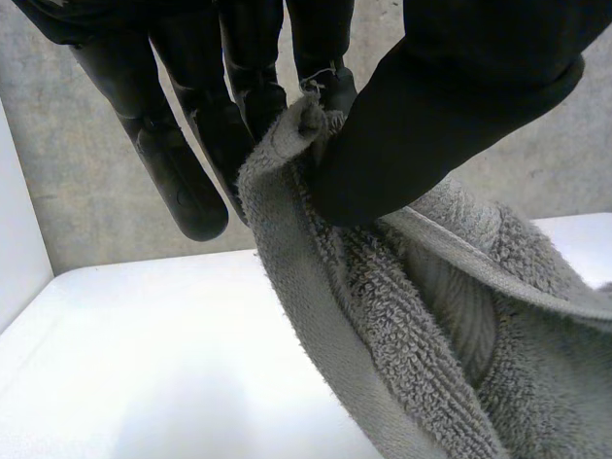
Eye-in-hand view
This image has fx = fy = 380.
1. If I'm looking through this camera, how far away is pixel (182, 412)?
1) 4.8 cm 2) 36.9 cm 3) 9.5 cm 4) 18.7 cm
2
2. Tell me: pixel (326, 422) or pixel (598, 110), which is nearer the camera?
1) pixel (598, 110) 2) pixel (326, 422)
2
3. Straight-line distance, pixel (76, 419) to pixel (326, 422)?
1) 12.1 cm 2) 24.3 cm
2
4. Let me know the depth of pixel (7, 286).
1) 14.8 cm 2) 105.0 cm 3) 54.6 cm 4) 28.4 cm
3
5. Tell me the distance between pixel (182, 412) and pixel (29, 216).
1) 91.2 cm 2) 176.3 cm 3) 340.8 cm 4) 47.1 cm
4
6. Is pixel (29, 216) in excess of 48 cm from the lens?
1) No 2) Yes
2
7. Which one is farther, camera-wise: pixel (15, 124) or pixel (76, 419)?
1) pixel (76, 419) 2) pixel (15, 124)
2
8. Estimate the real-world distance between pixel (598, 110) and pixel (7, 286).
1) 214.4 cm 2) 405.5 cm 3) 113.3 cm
3
